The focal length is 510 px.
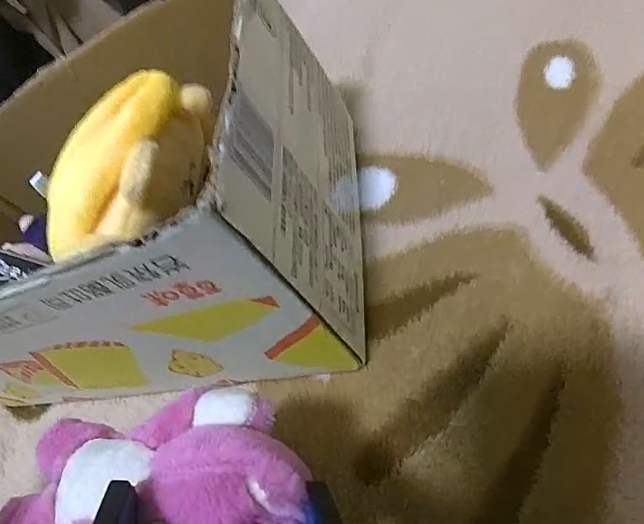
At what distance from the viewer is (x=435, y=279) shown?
20.5cm

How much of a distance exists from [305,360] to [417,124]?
14.1 cm

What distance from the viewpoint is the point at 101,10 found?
0.999 m

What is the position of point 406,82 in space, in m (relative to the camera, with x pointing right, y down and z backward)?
(0.051, -0.104, -0.281)

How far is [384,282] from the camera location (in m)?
0.215

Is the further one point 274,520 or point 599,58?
point 599,58

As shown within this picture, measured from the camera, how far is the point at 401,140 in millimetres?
256

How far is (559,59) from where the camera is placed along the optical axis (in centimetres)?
24.3

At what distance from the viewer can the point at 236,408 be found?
0.125 metres

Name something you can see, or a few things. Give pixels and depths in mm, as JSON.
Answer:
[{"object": "pink plush", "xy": [203, 479], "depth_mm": 103}]

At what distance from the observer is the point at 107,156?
143 mm

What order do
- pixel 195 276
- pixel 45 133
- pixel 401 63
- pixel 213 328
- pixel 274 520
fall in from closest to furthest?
pixel 274 520
pixel 195 276
pixel 213 328
pixel 45 133
pixel 401 63

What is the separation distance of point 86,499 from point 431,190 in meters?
0.189

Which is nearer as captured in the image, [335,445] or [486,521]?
[486,521]

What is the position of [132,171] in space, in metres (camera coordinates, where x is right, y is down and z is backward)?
(-0.053, -0.028, -0.138)

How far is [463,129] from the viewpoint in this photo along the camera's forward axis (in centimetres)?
24.2

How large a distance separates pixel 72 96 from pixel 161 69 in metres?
0.054

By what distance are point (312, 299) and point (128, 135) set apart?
0.252ft
